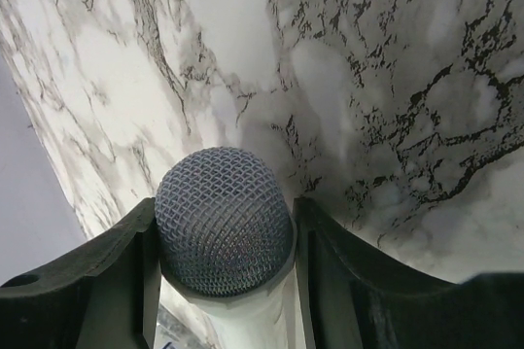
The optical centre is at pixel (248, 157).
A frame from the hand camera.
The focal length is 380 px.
- What move, in millimetres along the camera axes (x right, y down, z forward), would bring the gripper's fingertips exactly to the microphone?
= (-1, 0, -33)
- Estimate the marble's position minus the fingertip point, component-wise along the camera axes x right, y down, z forward, in millimetres.
= (40, -46, -48)
